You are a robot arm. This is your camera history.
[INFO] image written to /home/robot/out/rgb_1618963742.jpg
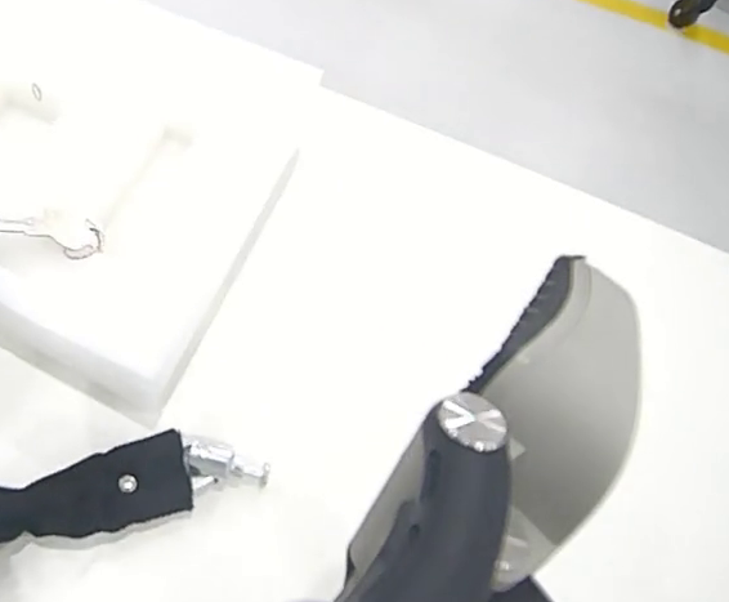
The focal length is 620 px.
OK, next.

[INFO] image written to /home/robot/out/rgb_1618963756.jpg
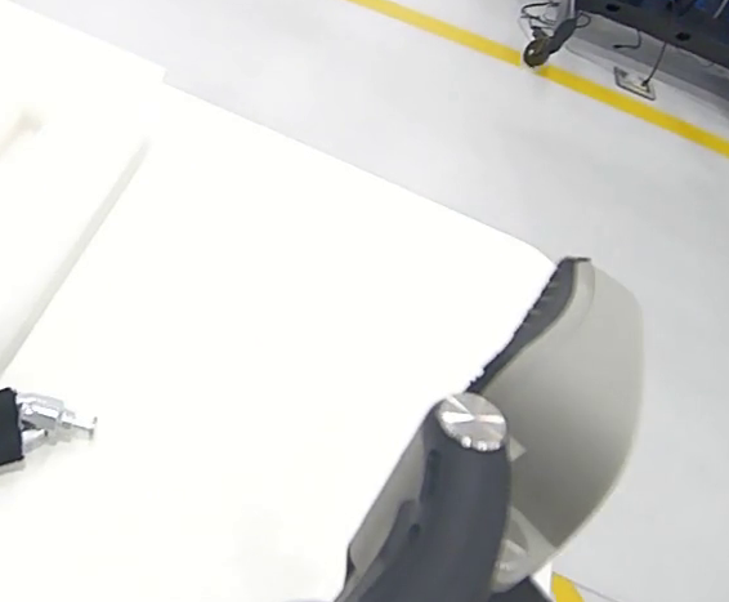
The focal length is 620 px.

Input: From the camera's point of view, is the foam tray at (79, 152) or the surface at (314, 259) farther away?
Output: surface at (314, 259)
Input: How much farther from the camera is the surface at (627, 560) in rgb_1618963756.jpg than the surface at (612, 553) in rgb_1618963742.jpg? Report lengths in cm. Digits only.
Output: 82.1
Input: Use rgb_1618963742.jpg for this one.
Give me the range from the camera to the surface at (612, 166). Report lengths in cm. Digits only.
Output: 144.3
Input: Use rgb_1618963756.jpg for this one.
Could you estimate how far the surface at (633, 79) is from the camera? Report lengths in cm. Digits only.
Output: 211.4
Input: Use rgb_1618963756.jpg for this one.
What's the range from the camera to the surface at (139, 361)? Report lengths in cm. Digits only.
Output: 30.0
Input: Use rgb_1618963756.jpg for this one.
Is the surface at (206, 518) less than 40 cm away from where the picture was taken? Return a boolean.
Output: True
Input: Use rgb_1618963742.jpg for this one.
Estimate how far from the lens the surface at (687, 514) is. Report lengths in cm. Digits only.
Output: 33.2
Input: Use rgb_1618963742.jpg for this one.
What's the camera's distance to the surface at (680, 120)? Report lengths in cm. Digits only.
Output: 159.3
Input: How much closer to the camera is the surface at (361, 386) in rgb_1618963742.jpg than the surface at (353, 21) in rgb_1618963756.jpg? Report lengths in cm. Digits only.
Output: 145.0
